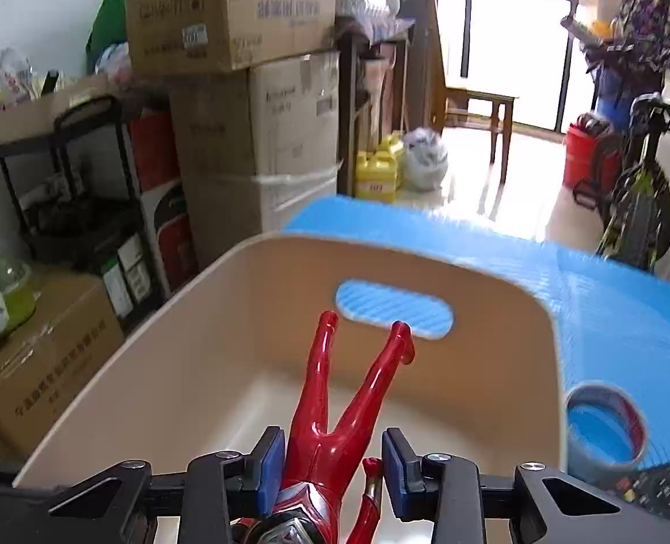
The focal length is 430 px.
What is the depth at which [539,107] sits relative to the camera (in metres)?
2.693

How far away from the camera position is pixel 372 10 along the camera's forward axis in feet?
3.709

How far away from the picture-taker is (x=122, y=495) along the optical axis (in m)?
0.068

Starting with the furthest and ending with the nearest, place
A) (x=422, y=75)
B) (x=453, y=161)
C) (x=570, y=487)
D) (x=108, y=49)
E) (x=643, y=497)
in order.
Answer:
(x=453, y=161), (x=422, y=75), (x=108, y=49), (x=643, y=497), (x=570, y=487)

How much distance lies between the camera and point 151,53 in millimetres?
753

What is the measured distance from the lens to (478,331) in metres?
0.262

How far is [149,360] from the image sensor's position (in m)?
0.207

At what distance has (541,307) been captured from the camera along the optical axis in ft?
0.727

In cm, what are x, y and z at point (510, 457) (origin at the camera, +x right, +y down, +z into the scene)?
(10.1, 10.2, 21.4)

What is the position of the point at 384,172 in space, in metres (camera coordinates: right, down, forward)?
(0.169, -0.348, 1.457)

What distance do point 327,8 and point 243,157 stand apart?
47.1 cm

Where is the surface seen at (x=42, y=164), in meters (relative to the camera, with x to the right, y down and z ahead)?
(-0.786, -0.326, 0.953)

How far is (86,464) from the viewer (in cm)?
16.3

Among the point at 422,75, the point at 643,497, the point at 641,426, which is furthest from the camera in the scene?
the point at 422,75

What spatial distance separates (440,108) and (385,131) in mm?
297

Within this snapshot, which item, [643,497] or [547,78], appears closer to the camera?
[643,497]

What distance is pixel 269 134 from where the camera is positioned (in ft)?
2.963

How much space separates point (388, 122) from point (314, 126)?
33.98 inches

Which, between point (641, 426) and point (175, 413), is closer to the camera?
point (175, 413)

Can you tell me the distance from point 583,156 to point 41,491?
2237mm

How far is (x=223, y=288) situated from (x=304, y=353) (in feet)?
0.294

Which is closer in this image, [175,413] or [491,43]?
[175,413]

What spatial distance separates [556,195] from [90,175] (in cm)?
190.3
